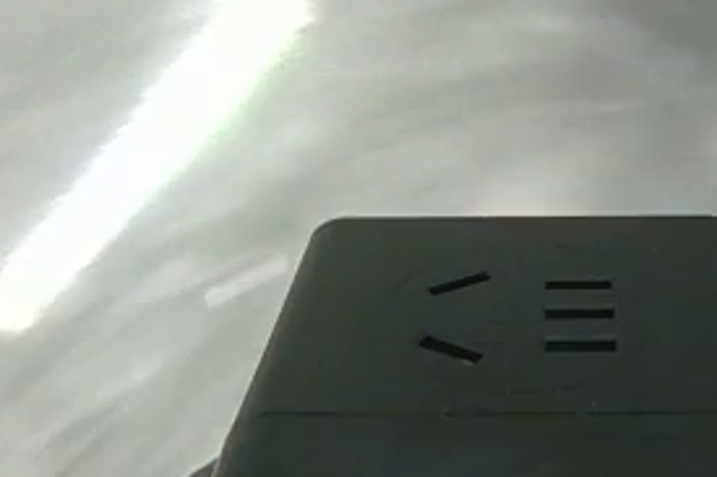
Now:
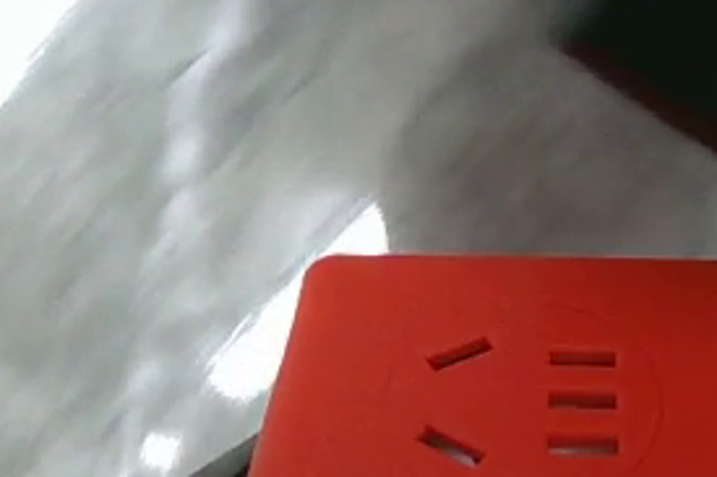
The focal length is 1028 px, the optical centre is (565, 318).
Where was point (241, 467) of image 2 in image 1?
on the gripper
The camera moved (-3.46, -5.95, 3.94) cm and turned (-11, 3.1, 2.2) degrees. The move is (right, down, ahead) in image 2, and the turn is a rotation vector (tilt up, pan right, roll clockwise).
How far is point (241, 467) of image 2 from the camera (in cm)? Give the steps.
Same point in image 1: it moves with the camera, so can't triangulate
Estimated depth ≈ 12.2 cm
